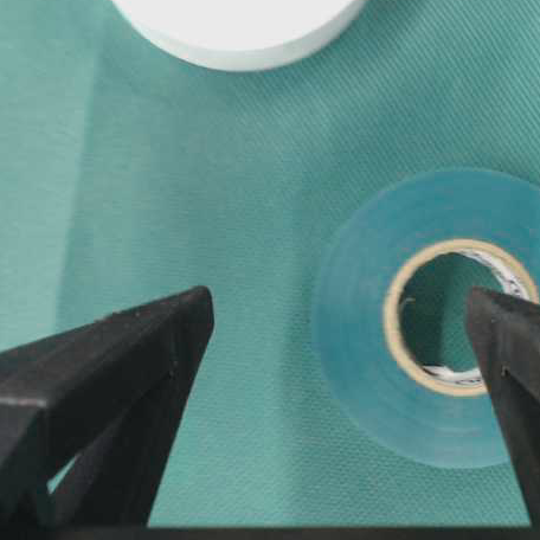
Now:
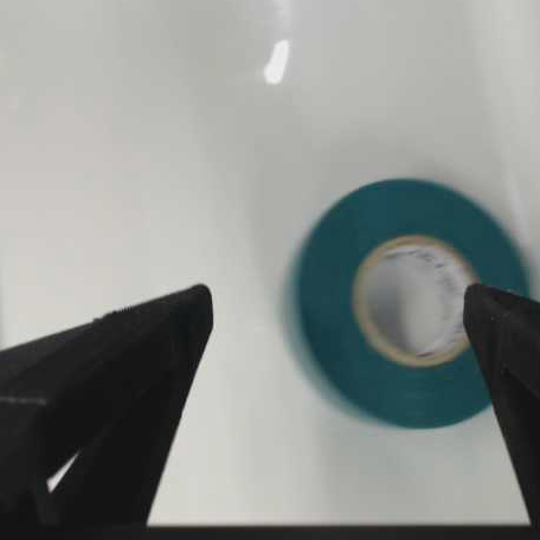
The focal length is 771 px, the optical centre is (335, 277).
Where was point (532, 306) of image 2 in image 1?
on the gripper
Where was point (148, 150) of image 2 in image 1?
out of view
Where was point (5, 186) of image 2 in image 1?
out of view
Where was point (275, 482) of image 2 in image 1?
out of view
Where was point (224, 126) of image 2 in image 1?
out of view
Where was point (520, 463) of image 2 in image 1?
on the gripper
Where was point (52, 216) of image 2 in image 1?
out of view
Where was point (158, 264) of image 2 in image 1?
out of view
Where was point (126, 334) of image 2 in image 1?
on the gripper
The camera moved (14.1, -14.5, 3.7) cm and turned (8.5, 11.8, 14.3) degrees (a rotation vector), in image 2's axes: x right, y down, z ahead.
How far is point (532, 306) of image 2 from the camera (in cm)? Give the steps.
In image 1: it moves with the camera, so can't triangulate
Depth by eye ≈ 13.2 cm
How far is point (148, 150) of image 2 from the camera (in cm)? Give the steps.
In image 1: out of view, so can't triangulate
Depth by eye ≈ 22.3 cm
